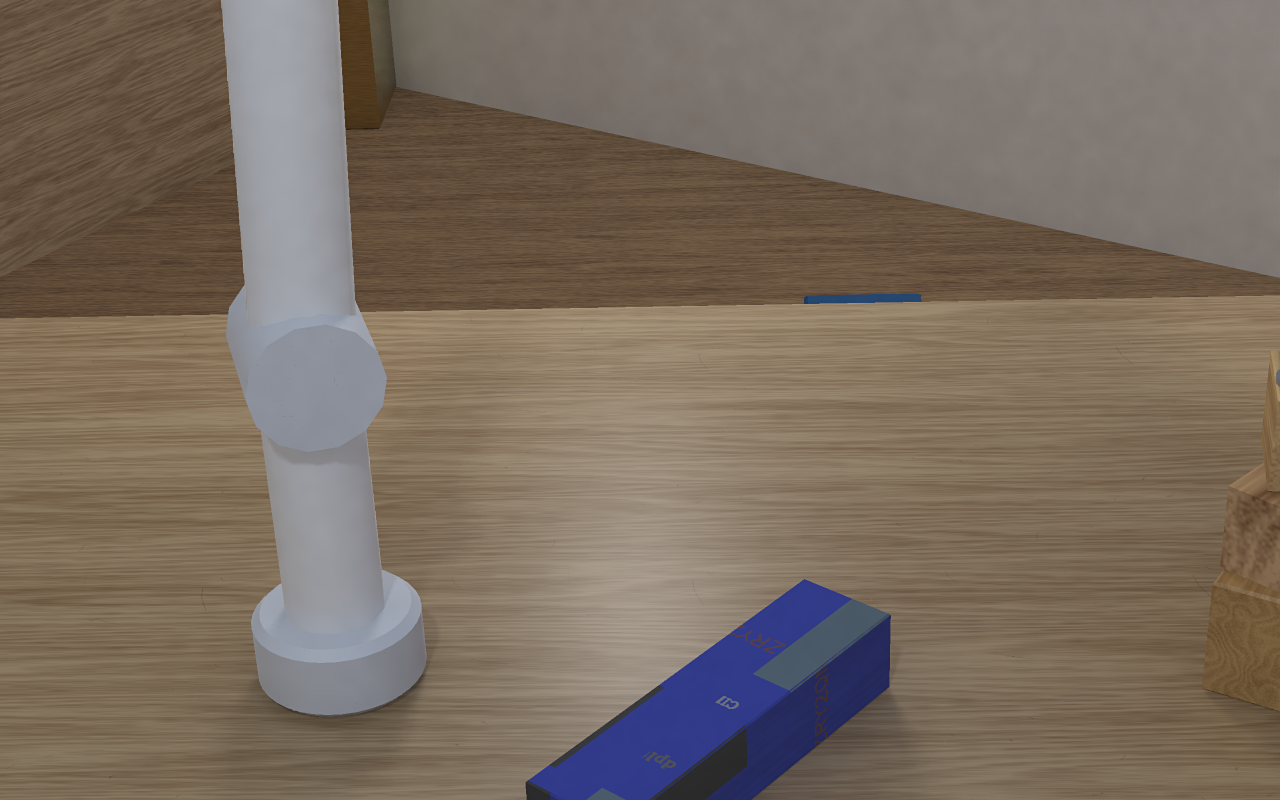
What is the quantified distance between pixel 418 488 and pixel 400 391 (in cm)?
10.7

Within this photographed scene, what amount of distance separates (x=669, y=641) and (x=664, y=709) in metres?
0.11

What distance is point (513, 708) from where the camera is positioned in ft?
3.12

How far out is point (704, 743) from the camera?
2.820 feet

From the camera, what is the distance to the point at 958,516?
42.25 inches

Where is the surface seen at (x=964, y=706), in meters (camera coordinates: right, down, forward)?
(0.138, 0.130, 0.939)

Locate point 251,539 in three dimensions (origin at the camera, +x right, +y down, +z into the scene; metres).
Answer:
(-0.190, 0.068, 1.079)

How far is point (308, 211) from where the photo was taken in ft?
2.80

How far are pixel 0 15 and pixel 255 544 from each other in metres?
2.62

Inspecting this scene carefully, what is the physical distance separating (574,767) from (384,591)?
6.27 inches

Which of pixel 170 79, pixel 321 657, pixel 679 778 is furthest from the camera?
pixel 170 79

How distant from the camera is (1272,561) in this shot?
2.968 ft

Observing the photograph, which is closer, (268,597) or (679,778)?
(679,778)

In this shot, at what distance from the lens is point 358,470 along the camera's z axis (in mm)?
916

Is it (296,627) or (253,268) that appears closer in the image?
(253,268)

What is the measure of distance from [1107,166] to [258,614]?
274.7cm

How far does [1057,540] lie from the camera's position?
1.05 metres

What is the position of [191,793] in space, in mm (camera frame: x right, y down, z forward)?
(-184, 161, 906)

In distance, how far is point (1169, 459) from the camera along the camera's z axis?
111.3cm

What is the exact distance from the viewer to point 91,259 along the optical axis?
3650 millimetres

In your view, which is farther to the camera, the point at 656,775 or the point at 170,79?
the point at 170,79

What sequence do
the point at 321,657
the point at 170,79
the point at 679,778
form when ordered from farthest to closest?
the point at 170,79
the point at 321,657
the point at 679,778

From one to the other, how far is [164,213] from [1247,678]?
3106 mm
